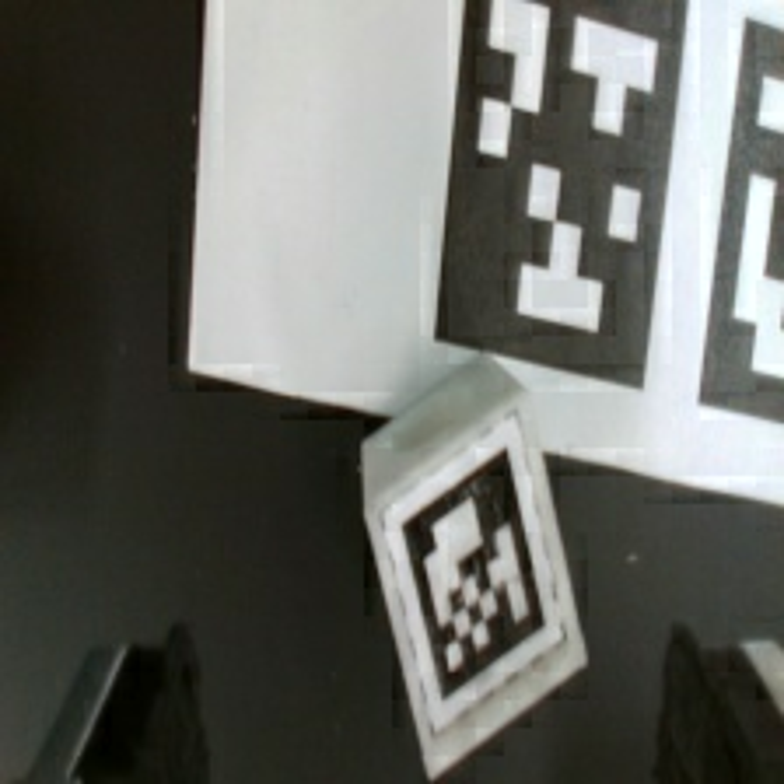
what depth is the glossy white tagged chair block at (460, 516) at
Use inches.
3.7

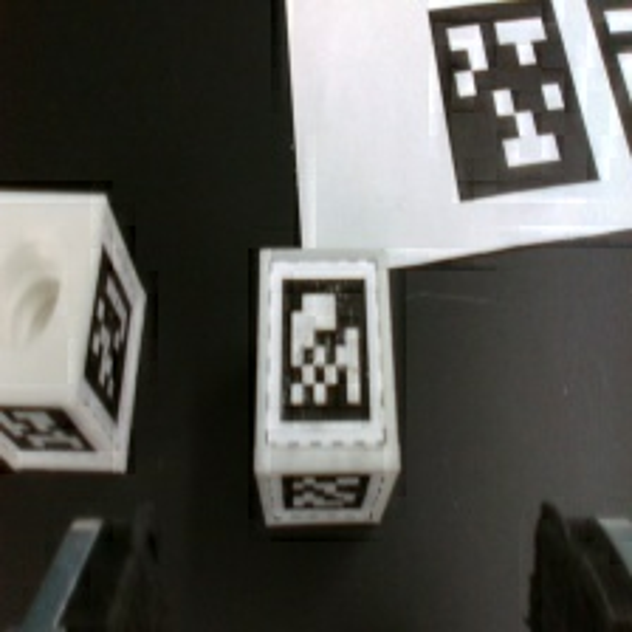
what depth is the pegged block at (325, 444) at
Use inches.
3.7

